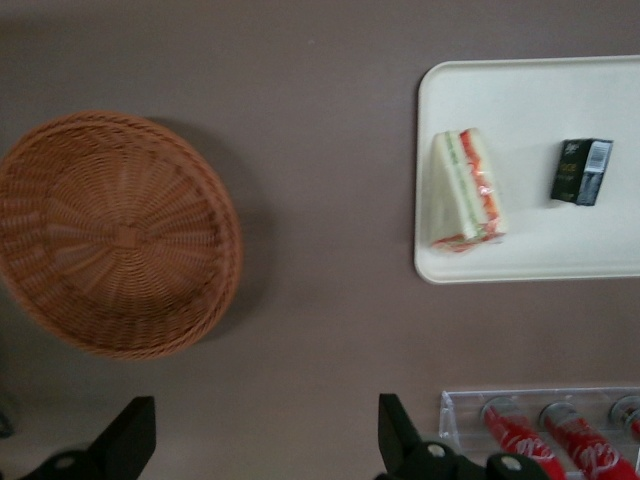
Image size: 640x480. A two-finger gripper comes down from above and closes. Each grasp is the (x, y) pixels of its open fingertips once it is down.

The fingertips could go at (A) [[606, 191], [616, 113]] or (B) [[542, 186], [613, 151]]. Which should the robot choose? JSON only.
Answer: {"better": "B", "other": "misses"}

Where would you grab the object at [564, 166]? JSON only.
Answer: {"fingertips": [[568, 209], [589, 133]]}

